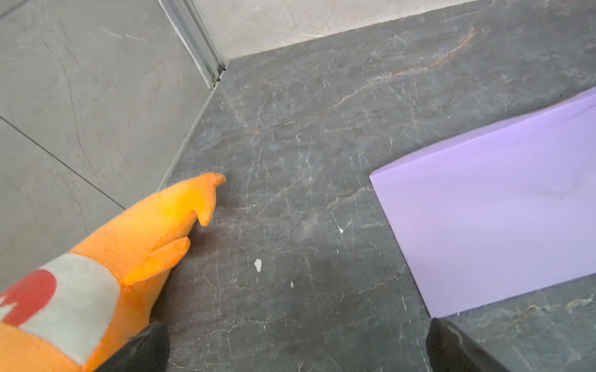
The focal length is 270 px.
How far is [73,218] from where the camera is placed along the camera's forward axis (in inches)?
11.36

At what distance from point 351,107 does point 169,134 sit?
273 millimetres

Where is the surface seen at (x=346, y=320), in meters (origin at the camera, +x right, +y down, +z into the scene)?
(0.031, 0.082, 0.175)

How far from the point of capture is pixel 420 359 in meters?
0.152

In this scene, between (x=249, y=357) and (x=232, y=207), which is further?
(x=232, y=207)

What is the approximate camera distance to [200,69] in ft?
1.571

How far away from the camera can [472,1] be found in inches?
13.20

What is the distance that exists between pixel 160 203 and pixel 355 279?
0.557ft

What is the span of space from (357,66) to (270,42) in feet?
0.575

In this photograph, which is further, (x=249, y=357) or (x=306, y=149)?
(x=306, y=149)

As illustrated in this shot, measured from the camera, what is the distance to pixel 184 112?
16.94 inches

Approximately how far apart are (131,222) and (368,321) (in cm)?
19.3

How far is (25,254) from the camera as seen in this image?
25.0cm

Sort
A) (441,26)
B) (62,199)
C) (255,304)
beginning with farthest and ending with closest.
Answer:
(441,26) > (62,199) > (255,304)

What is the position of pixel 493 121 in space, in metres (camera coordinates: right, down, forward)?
(0.164, -0.050, 0.227)

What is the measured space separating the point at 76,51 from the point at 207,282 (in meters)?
0.292

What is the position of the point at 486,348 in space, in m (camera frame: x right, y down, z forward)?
(0.101, 0.082, 0.145)

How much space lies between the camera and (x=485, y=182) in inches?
7.80

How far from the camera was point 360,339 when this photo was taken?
167 mm

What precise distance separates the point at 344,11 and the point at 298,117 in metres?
0.192

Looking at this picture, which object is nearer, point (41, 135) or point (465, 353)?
point (465, 353)

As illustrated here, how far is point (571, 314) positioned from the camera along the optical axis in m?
0.143

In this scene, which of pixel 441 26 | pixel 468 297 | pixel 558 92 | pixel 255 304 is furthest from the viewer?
pixel 441 26
